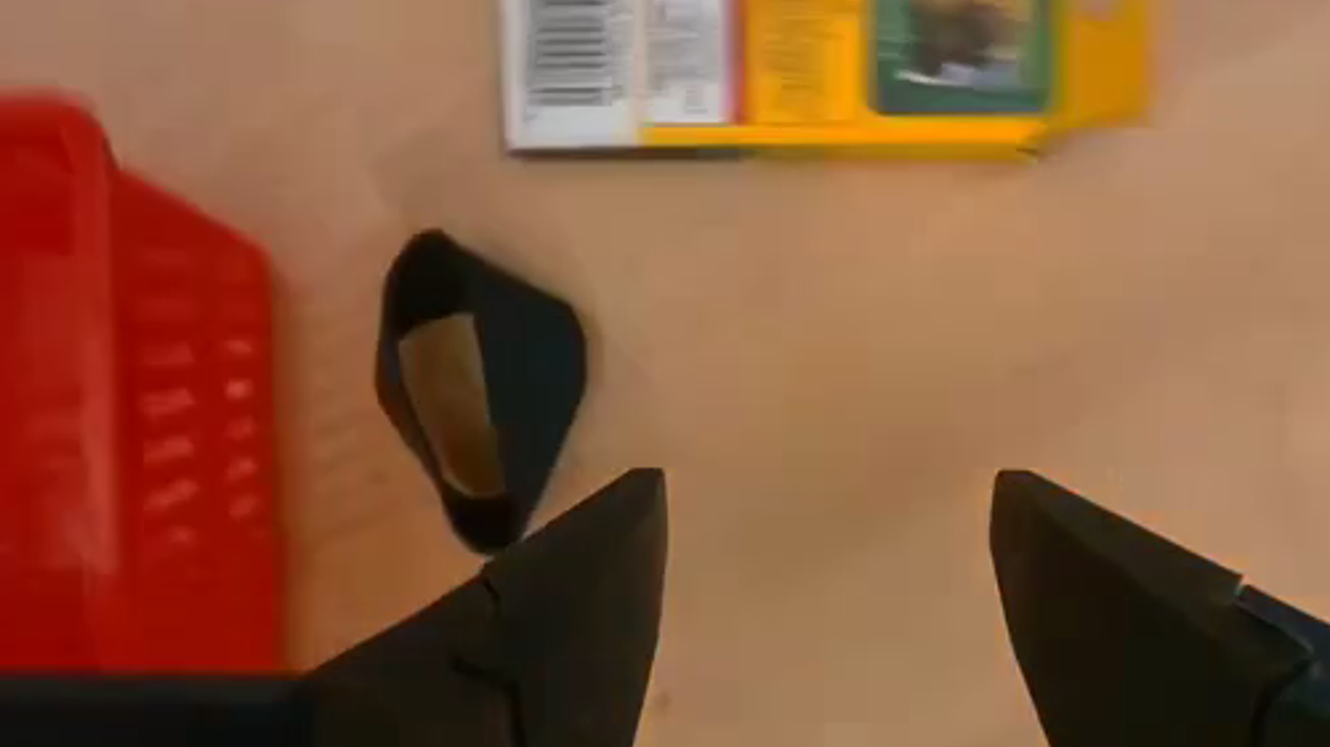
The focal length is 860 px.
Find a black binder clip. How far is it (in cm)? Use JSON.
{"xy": [480, 392], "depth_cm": 16.3}
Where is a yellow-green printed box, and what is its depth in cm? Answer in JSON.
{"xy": [817, 6], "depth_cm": 15.2}
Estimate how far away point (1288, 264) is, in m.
0.165
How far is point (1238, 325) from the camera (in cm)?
16.6
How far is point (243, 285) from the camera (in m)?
0.153
